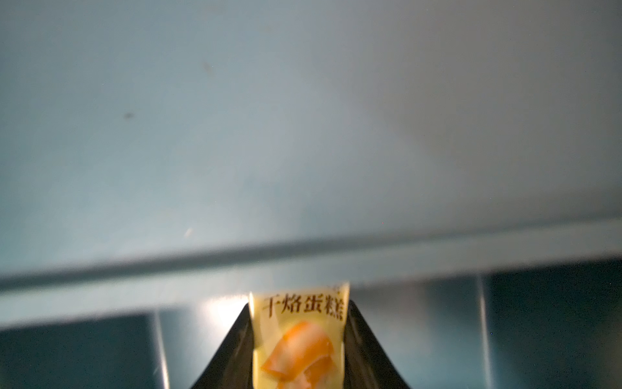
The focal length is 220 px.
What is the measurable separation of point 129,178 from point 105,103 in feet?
0.050

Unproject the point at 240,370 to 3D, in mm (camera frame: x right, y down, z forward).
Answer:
(-21, 55, 72)

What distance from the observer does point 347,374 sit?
6.7cm

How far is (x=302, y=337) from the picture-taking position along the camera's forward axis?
74 millimetres

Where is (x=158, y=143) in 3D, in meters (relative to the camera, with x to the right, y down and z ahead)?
(-0.029, -0.009, 0.043)

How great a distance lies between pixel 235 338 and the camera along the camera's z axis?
0.074m

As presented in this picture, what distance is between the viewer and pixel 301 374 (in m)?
0.073

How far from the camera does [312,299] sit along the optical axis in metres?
0.077

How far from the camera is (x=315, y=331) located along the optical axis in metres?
0.074

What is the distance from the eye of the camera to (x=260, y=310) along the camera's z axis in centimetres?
7.6

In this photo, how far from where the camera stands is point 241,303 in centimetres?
22.3

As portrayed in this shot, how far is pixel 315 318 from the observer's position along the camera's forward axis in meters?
0.075

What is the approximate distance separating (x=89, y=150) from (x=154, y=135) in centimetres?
1.3

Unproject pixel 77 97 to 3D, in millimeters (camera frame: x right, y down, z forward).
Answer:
(-46, -18, 44)
